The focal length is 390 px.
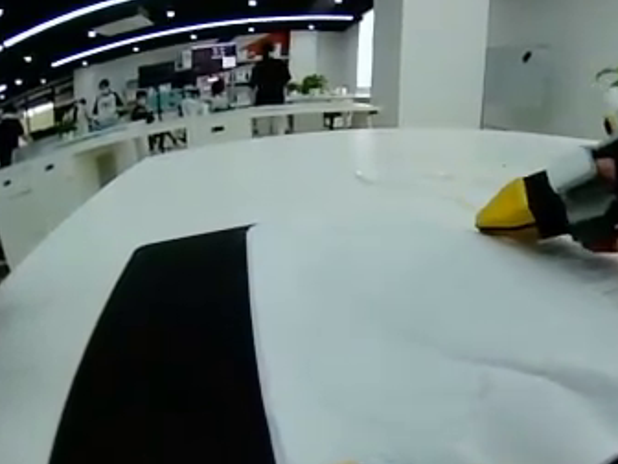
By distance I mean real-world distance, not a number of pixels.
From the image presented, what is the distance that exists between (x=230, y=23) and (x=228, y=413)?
7.332m

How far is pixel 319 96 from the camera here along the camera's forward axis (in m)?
5.127

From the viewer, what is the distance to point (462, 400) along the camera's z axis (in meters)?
0.131

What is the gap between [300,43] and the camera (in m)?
6.580

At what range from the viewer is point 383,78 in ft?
9.382

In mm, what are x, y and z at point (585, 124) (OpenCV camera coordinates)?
(2016, -928, 2331)

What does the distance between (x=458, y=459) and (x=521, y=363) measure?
59mm

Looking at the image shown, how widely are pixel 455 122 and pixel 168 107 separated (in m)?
4.262

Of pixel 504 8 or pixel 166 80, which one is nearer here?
pixel 504 8

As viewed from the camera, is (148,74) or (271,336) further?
(148,74)

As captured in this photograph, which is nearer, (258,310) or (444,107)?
(258,310)

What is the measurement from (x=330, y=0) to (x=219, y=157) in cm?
667.8

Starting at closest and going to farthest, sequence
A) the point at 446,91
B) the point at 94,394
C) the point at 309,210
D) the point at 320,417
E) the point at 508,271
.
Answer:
the point at 320,417 < the point at 94,394 < the point at 508,271 < the point at 309,210 < the point at 446,91

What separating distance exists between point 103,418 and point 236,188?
384 mm

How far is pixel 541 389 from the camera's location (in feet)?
0.412

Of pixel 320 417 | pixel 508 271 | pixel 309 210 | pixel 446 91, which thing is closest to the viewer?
pixel 320 417

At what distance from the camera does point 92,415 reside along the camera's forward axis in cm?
15.1

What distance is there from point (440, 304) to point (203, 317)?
0.137m

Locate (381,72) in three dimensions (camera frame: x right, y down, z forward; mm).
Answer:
(507, -1287, 2892)

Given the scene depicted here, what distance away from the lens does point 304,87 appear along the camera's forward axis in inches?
213.09

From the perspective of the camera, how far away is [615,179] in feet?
0.592

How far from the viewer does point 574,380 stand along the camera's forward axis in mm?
124

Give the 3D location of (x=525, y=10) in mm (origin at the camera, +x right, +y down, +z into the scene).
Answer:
(1806, -2207, 2809)
